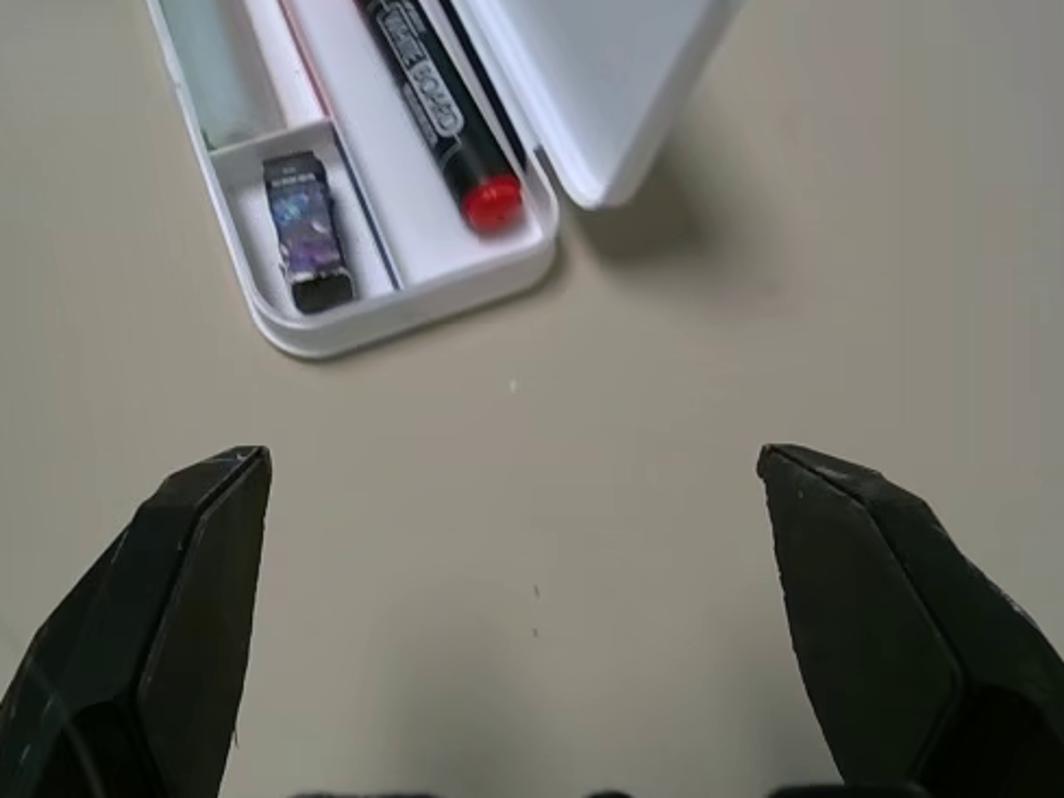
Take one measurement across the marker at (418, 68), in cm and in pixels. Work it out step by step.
Real size ~ 1.6 cm
Edges: (396, 80), (446, 53)
Apparent size = sqrt((446 - 396)**2 + (80 - 53)**2) = 57 px
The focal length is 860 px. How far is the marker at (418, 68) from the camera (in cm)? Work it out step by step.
Distance from the camera = focal length * real size / apparent size = 860 * 1.6 / 57 = 24.1 cm
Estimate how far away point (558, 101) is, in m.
0.232
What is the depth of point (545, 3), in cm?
22.8
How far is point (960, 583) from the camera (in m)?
0.085
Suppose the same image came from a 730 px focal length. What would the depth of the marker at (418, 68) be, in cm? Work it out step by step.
Distance from the camera = focal length * real size / apparent size = 730 * 1.6 / 57 = 20.5 cm
